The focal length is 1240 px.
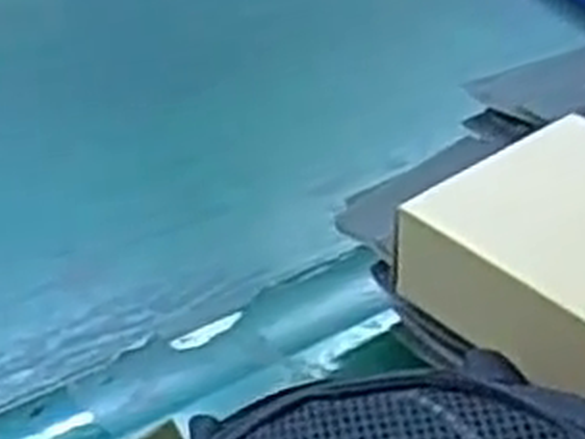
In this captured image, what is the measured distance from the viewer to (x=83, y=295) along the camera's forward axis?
2.215 feet

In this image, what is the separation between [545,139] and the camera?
0.592m

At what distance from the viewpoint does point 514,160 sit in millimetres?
583

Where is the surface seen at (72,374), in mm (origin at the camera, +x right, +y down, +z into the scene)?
(-106, 76, 612)

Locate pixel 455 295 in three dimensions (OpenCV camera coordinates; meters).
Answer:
(0.075, 0.035, 0.563)

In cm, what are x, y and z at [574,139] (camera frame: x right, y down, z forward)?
(13.6, -3.9, 59.0)

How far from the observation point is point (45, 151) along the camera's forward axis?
81.5 cm

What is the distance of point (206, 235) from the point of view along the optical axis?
0.734m

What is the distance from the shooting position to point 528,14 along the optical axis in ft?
3.388

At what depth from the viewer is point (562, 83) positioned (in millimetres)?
701

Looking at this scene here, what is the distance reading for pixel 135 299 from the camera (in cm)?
67.2

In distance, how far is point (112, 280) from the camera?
69.0 cm
